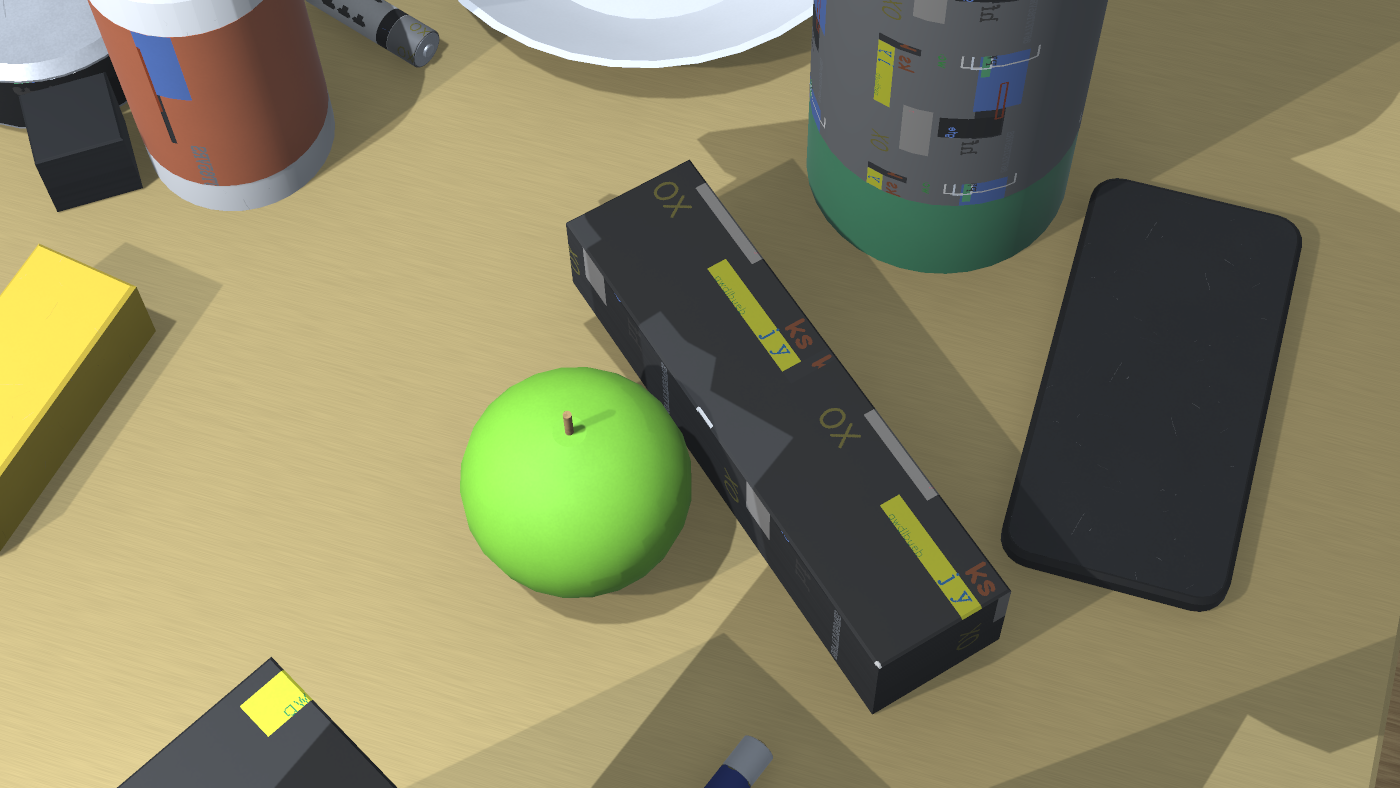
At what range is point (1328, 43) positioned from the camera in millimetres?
789

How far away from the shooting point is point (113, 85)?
76.8 cm

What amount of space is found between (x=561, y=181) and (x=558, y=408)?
0.448 ft

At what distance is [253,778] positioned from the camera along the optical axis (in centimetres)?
53.8

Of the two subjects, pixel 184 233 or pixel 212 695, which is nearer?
pixel 212 695

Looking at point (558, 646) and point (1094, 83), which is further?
point (1094, 83)

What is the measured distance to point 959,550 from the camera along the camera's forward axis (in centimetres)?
65.7

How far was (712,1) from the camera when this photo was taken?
2.613 feet

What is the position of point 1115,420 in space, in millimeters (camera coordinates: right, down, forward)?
(129, 8, 709)

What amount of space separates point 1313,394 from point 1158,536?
77 millimetres

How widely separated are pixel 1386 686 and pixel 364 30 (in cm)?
39.9

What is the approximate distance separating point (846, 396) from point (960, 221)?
0.252 ft

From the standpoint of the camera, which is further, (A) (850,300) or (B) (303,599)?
(A) (850,300)

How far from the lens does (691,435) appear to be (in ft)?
2.304

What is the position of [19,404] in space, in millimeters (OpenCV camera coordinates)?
(-207, 3, 693)

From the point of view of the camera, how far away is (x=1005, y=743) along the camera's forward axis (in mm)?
667

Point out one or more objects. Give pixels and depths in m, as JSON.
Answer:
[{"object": "battery", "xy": [385, 27], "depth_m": 0.782}]

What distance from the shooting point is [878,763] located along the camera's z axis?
26.15 inches
